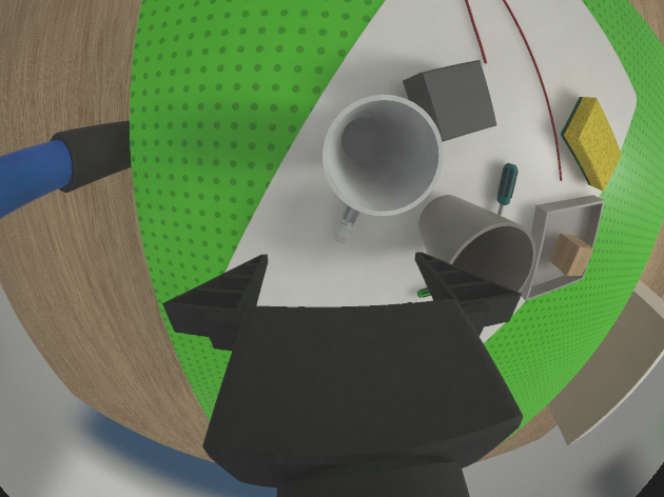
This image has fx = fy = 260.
State the lateral offset of the cup at (488, 251) with respect to the gripper tips. (Unit: millimetres) Roughly is fine. Reply in plain English.
From here, 153 millimeters right.

In this picture, the cup at (383, 155) is left of the gripper or right? Reply in plain English.
It's right for the cup at (383, 155).

distance left right from fingers to the cube at (570, 255), in millimetres? Roughly is fine. Reply in plain English.
About 316 millimeters right, I think.

